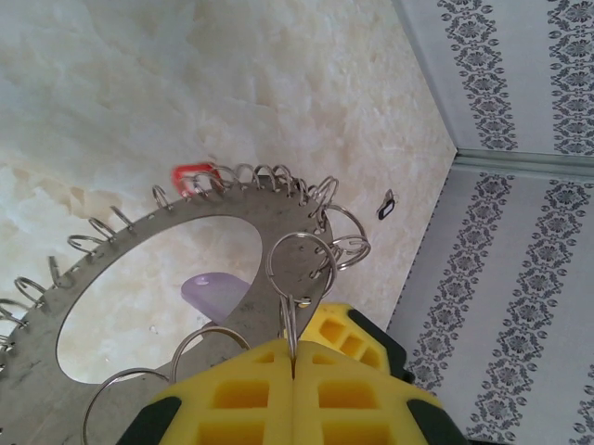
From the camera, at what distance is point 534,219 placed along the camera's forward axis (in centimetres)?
71.8

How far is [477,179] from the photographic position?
0.816 m

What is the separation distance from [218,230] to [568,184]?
71.0 centimetres

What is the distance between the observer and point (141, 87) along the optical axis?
28.8cm

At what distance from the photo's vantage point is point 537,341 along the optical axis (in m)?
0.633

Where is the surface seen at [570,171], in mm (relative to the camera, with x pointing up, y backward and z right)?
(105, -707, 548)

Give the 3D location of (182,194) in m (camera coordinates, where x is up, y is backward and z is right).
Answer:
(0.029, -0.334, -0.099)

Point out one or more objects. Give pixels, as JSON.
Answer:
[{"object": "keyring", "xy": [176, 234]}]

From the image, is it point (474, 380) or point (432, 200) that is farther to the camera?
point (432, 200)

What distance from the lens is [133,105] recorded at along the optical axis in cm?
28.6

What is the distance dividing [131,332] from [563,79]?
0.686 meters

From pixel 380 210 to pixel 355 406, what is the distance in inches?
21.57

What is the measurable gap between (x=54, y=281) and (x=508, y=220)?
785 millimetres

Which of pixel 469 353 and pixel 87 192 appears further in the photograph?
pixel 469 353

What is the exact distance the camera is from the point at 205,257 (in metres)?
0.367

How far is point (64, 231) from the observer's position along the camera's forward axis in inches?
10.62

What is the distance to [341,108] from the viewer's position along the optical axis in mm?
473

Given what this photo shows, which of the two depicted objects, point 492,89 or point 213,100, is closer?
point 213,100
